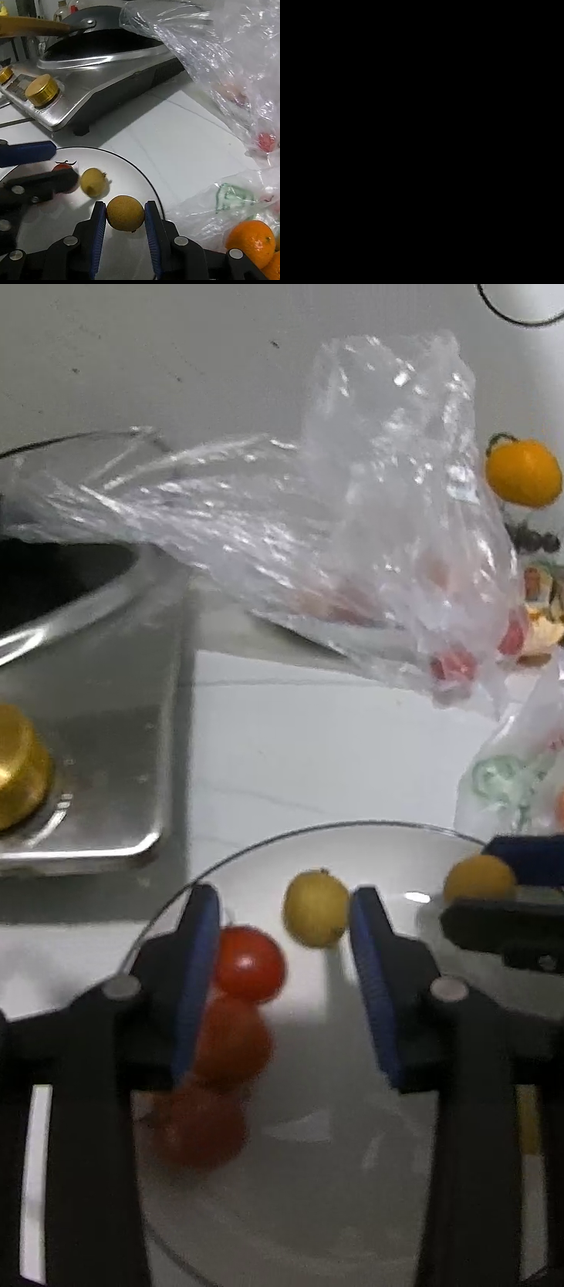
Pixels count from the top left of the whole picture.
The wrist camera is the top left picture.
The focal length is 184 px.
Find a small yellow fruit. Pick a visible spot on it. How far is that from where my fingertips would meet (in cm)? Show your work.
Where the fingertips would meet: pixel (125, 208), depth: about 12.9 cm
Small yellow fruit: pixel (92, 181), depth: about 16.6 cm
Ahead = object depth - fingertip depth = 16.6 - 12.9 = 3.7 cm
Right of the fingertips: about -3.1 cm
Down from the fingertips: about -1.5 cm
Straight-line distance = sqrt(ahead^2 + right^2 + down^2) = sqrt(3.7^2 + (-3.1)^2 + (-1.5)^2) = 5.1 cm
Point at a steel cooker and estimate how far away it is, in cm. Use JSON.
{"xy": [97, 82], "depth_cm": 19.5}
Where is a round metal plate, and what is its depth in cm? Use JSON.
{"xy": [127, 276], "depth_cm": 11.9}
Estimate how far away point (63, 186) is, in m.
0.125
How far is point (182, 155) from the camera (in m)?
0.217
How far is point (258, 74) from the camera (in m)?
0.170
